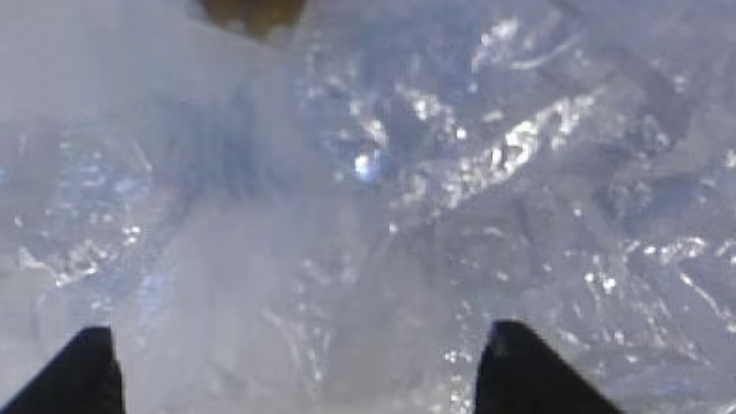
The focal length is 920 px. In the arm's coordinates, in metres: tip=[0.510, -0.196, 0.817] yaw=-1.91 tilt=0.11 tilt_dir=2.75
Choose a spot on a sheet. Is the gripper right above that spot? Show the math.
Sheet: pixel (450, 214)
Going straight down, the gripper lands at: (293, 242)
Error right in the picture ≈ 0.024 m
Error up in the picture ≈ 0.004 m
Picture right, in the arm's axes = (cos(yaw), sin(yaw)) = (cos(-1.91), sin(-1.91)) = (-0.333, -0.943)
Picture up, in the arm's axes = (-sin(yaw), cos(yaw)) = (0.943, -0.333)
Move = error right * picture right + error up * picture up = 0.024 * (-0.333, -0.943) + 0.004 * (0.943, -0.333) = (-0.004, -0.024) m
Goal = tip + move = (0.510, -0.196) + (-0.004, -0.024) = (0.506, -0.220) m
Distance to move = sqrt((-0.004)^2 + (-0.024)^2) = 0.024 m
Lined up (within 0.02 m)? 0.024 >= 0.02, so no
